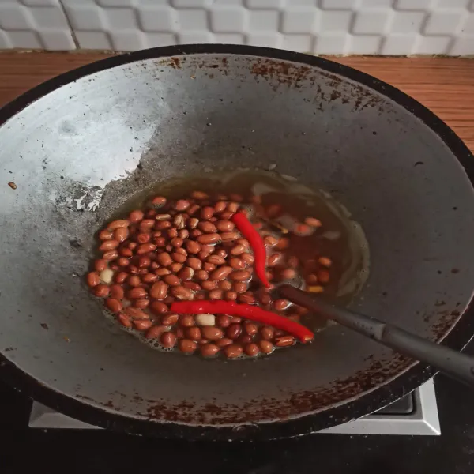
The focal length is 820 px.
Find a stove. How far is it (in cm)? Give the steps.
Pixel: (374, 424)
Edge pixels: (29, 421), (437, 418)
Span in pixels = sqrt((437 - 29)**2 + (421 - 418)**2) = 408 px
Physical span ~ 28.6 cm
Depth = focal length * physical span / span in pixels = 820 * 28.6 / 408 = 57.5 cm
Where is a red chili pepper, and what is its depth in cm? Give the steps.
Pixel: (243, 314)
Edge pixels: (172, 302), (313, 334)
Span in pixels = sqrt((313 - 172)**2 + (334 - 302)**2) = 145 px
Physical span ~ 11.2 cm
Depth = focal length * physical span / span in pixels = 820 * 11.2 / 145 = 63.3 cm
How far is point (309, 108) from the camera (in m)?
0.642
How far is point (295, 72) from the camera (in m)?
0.623
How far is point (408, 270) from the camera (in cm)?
59.2
